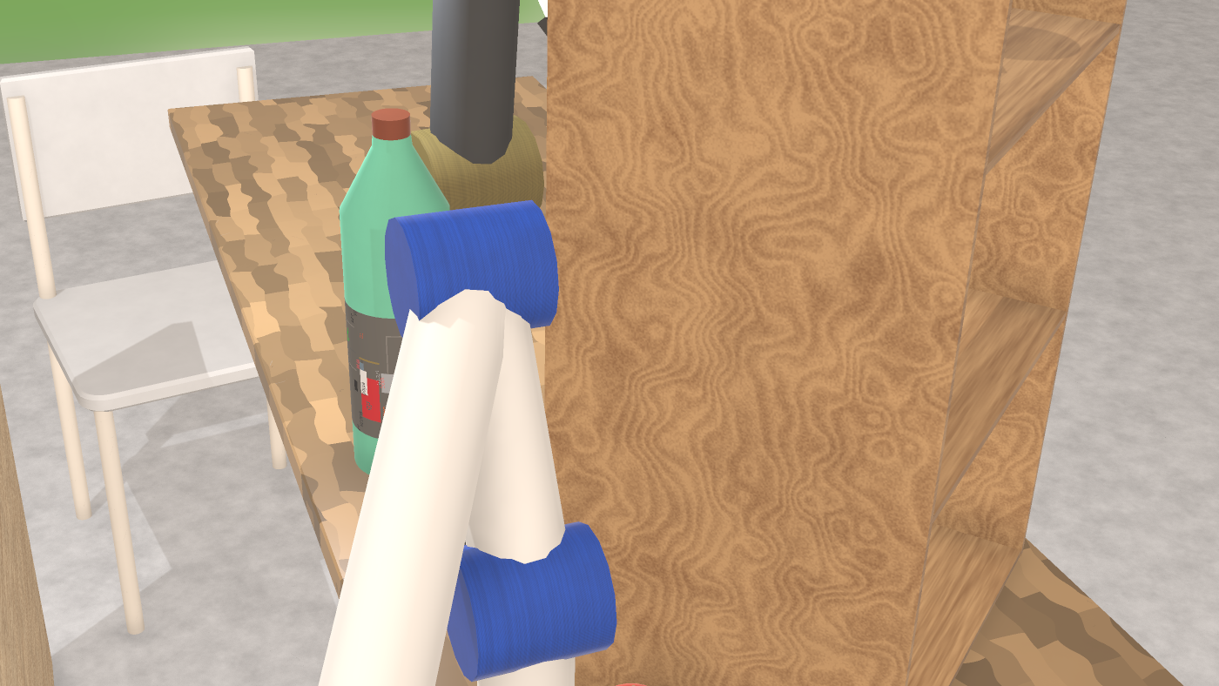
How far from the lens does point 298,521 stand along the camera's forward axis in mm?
2809

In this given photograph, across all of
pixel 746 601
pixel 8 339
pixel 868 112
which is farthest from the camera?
pixel 8 339

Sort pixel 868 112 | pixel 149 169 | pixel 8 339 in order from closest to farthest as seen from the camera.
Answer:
pixel 868 112 → pixel 149 169 → pixel 8 339

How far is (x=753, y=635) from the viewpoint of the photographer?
0.945 m

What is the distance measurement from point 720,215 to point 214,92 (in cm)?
194.3

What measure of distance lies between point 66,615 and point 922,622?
1.861 metres

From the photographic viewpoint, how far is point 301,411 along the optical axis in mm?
1369

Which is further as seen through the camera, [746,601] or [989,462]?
[989,462]

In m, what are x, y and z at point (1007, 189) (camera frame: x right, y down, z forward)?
(0.288, -0.111, 1.080)

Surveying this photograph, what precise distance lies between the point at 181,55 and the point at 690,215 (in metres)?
1.916

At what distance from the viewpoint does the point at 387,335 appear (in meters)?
1.205

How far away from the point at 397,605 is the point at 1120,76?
5238 millimetres

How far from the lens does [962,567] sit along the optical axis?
1.173m

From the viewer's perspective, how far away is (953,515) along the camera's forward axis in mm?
1212

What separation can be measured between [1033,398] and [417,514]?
1.923 feet

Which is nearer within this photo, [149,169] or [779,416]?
[779,416]

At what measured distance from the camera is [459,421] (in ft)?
2.467

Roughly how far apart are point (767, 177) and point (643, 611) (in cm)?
32.5

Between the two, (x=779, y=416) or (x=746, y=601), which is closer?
(x=779, y=416)

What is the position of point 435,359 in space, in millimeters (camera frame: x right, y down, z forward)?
(-89, 9, 763)

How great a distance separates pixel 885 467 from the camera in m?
0.847

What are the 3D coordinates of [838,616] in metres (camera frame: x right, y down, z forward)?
(0.139, 0.166, 0.906)

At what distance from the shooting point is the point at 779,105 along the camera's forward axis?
2.589 feet
